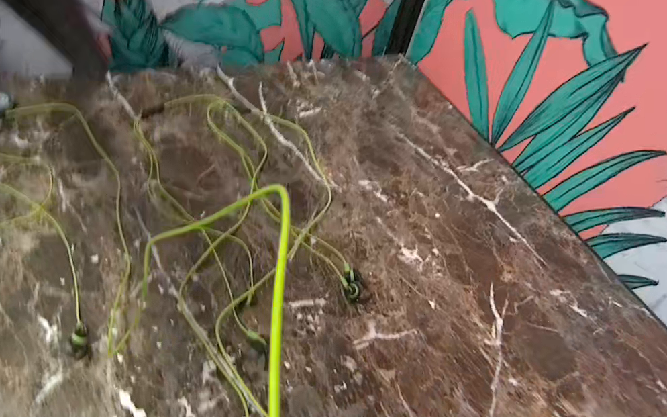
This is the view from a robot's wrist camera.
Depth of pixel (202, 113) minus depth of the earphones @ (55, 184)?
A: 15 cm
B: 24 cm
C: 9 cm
A
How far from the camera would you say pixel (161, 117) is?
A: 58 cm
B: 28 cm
A
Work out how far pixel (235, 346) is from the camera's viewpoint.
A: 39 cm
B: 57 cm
A
